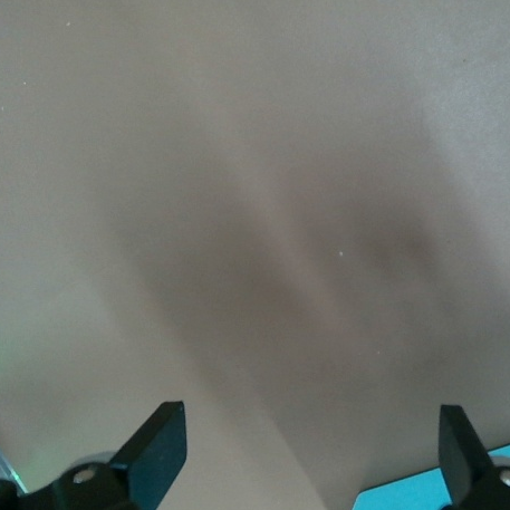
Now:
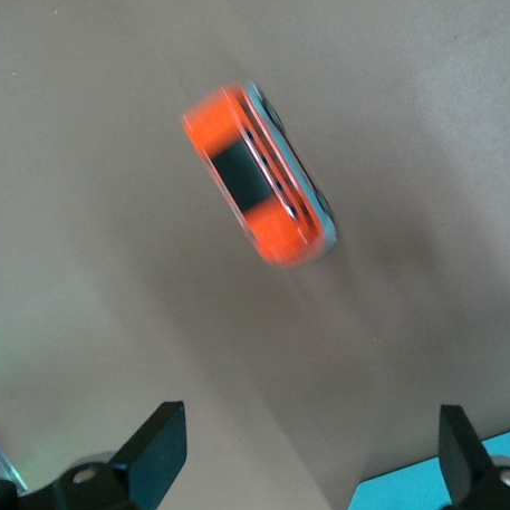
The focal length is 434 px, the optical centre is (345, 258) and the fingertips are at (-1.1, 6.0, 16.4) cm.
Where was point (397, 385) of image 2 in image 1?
[399, 397]
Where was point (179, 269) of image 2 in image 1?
[184, 277]
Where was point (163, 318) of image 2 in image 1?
[166, 325]
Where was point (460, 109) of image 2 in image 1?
[467, 131]
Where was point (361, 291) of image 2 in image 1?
[365, 305]
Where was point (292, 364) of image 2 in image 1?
[295, 373]
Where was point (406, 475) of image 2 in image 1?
[406, 486]
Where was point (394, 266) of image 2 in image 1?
[399, 280]
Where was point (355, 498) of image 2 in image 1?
[355, 507]
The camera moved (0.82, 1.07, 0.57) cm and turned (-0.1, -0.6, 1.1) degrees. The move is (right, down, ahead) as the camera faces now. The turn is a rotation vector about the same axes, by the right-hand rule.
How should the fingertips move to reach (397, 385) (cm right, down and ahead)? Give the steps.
In image 1: (399, 397)
Lens distortion: small, but the shift is too small to rely on once the turn is undone
Depth ≈ 35.3 cm
Right of the camera = (x - centre x) × depth / focal length = (397 - 345) × 35.3 / 434 = 4.2 cm
Down from the camera = (y - centre y) × depth / focal length = (385 - 258) × 35.3 / 434 = 10.3 cm
Offset = (right, down, depth) - fingertips = (4.2, 10.3, 35.3) - (-1.1, 6.0, 16.4) = (5.3, 4.3, 18.9) cm
Between the fingers? no
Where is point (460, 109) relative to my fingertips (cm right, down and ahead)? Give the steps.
In image 1: (467, 131)
Lens distortion: small
Corrected for the turn = (467, 131) rotated by (0.1, 0.6, -1.1) degrees = (470, 127)
Parallax in y = 127 - 109 = 18 px
Pixels from centre = 127 - 258 = -131 px
Depth = (focal length × move down - pixels from centre × move ahead) / parallax = (434 × 1.07 - (-131) × 0.57) / 18 = (464.38 - (-74.67)) / 18 = 539.05 / 18 = 29.9 cm
Right of the camera = (x - centre x) × depth / focal length = (460 - 345) × 29.9 / 434 = 7.9 cm
Down from the camera = (y - centre y) × depth / focal length = (109 - 258) × 29.9 / 434 = -10.3 cm
Offset = (right, down, depth) - fingertips = (7.9, -10.3, 29.9) - (-1.1, 6.0, 16.4) = (9.0, -16.3, 13.5) cm
Between the fingers? no
